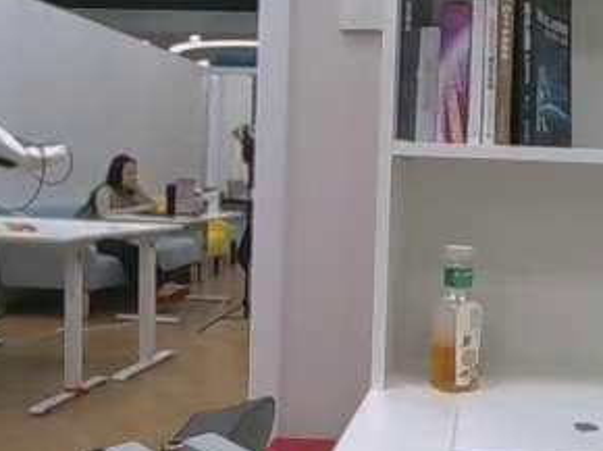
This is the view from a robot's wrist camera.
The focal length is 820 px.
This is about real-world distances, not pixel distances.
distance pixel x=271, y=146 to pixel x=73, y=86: 18.3 feet.
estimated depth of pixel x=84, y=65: 21.8 feet.
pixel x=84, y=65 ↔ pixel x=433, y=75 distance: 19.3 feet.
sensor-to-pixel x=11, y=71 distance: 19.4 feet.
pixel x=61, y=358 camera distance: 15.1 feet.
